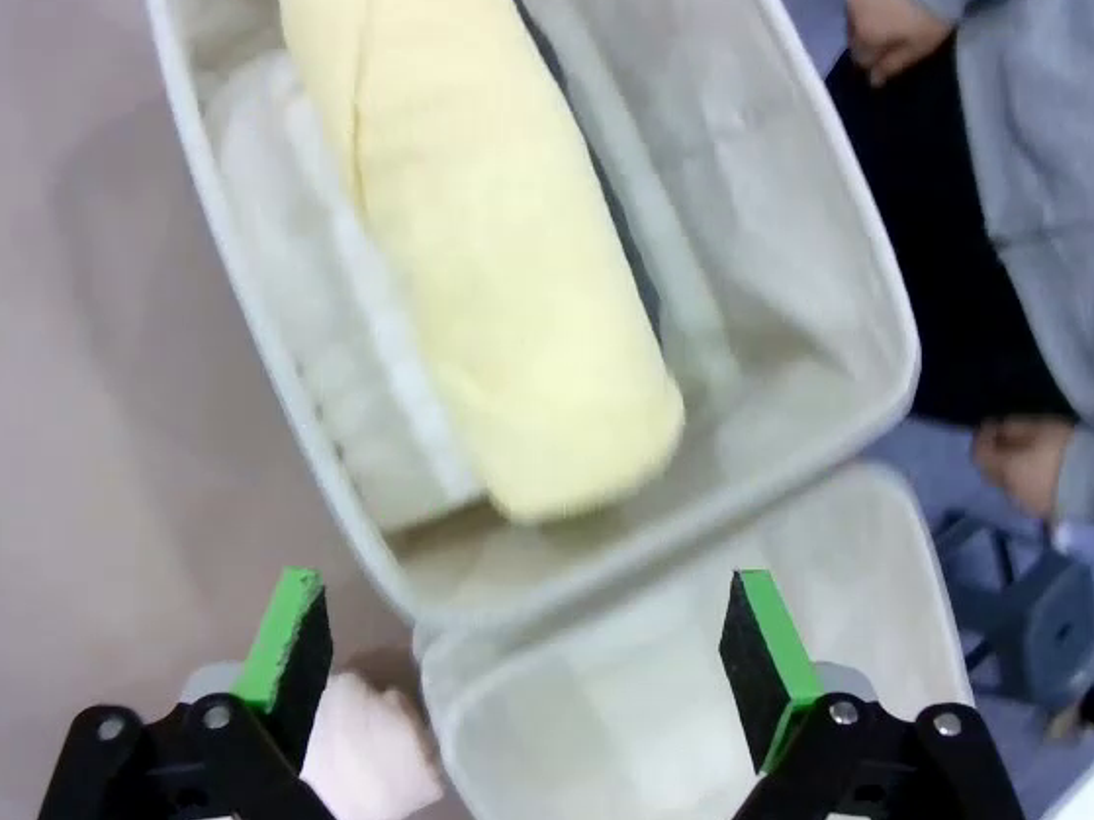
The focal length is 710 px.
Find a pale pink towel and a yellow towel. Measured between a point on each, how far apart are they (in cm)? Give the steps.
Pale pink towel: at (366, 754), depth ~ 28.2 cm
Yellow towel: at (484, 257), depth ~ 22.3 cm
Gap in the image plane ~ 20.9 cm
Depth gap = 28.2 - 22.3 = 5.9 cm
Total distance = sqrt(gap in the image plane**2 + depth gap**2) = sqrt(20.9**2 + 5.9**2) = 21.7 cm
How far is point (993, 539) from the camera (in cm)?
130.2
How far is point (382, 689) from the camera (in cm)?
34.0
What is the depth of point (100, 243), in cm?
30.5
